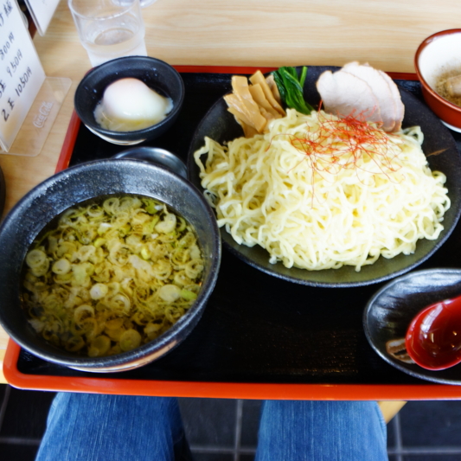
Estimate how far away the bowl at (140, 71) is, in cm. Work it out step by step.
Opposite edges: (74, 100), (183, 100)
Actual size ≈ 10.3 cm
Size in pixels = 183 - 74 = 109 px
Focal length ≈ 520 px
Depth = focal length × actual size / size in pixels = 520 × 10.3 / 109 = 49.1 cm
